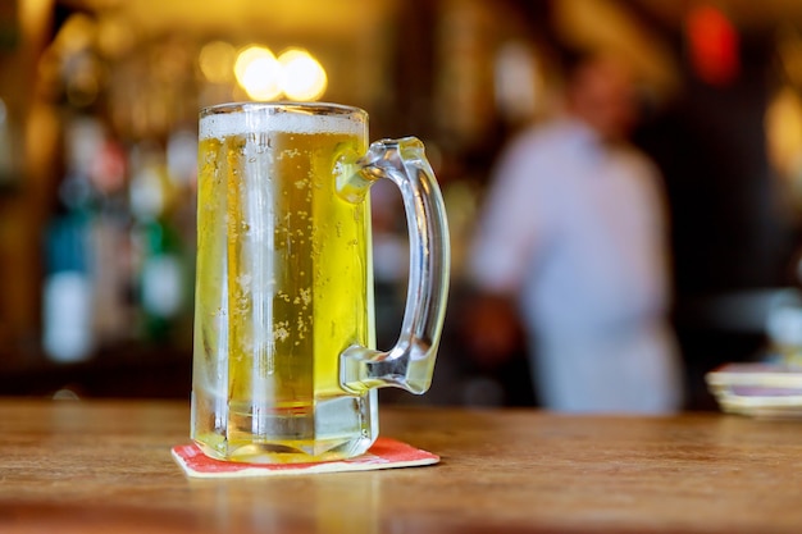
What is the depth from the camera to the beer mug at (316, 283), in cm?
70.6
